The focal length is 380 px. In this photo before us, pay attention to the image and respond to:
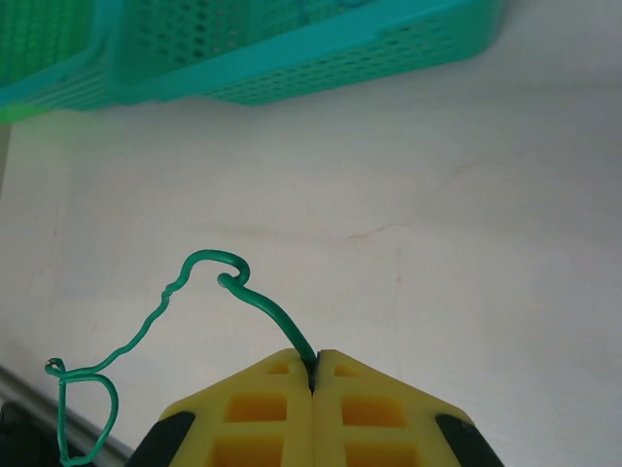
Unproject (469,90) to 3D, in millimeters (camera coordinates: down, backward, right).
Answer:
(-85, -226, 96)

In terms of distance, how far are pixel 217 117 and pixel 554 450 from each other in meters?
0.333

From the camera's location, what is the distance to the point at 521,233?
203 mm

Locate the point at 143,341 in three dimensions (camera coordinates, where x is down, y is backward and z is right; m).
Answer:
(0.104, -0.366, -0.160)

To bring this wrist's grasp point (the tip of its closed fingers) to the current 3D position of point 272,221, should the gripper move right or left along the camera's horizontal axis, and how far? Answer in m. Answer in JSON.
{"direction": "left", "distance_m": 0.030}

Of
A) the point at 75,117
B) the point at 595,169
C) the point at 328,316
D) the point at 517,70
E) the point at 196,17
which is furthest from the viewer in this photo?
the point at 75,117

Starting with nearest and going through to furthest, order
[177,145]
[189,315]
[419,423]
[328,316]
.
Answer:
[419,423], [328,316], [189,315], [177,145]

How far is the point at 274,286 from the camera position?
0.946 feet

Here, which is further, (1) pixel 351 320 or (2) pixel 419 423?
(1) pixel 351 320

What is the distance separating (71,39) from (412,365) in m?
0.526

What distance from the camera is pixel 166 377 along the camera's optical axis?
0.343 meters

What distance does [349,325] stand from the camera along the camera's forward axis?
25.2cm

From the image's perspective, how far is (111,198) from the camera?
1.392 ft

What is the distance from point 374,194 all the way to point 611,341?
0.146m

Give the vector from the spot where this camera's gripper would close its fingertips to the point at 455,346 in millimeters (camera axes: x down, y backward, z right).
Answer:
(30, -121, 81)

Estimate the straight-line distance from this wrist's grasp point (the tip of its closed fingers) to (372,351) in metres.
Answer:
0.158

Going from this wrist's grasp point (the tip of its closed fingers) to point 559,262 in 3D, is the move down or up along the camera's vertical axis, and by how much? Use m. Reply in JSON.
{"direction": "up", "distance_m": 0.019}

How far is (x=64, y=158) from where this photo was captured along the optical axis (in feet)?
1.626

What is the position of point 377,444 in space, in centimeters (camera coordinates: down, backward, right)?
(3.3, -5.9, 1.1)

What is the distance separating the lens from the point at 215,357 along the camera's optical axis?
31.3 cm

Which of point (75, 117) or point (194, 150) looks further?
point (75, 117)

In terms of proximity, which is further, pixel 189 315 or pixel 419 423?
pixel 189 315

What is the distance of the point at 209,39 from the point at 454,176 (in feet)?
0.714

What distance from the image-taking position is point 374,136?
0.257 m

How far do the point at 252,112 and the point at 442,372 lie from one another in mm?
242

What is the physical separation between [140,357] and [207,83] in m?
0.281

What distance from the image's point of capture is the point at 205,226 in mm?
336
